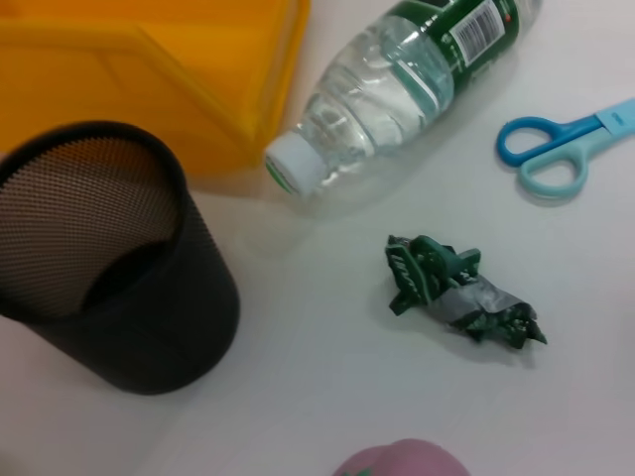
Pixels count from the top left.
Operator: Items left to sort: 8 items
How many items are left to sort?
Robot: 8 items
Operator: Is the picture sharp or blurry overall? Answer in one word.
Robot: Blurry
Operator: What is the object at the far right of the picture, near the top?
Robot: A pair of scissors
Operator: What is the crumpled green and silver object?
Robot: It looks like a crumpled wrapper.
Operator: Distance of the bottle near column 397, row 88 from camera < 19 cm?
Robot: no
